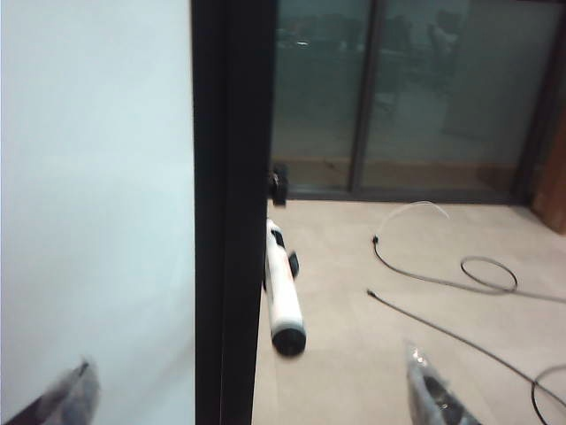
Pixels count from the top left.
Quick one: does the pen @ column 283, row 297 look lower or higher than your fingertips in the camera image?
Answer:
higher
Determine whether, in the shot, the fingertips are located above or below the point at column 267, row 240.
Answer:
below
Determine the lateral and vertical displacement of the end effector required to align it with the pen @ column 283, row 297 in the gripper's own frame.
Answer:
0.005 m right and 0.054 m down
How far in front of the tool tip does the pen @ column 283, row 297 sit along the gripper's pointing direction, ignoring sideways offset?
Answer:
0.081 m
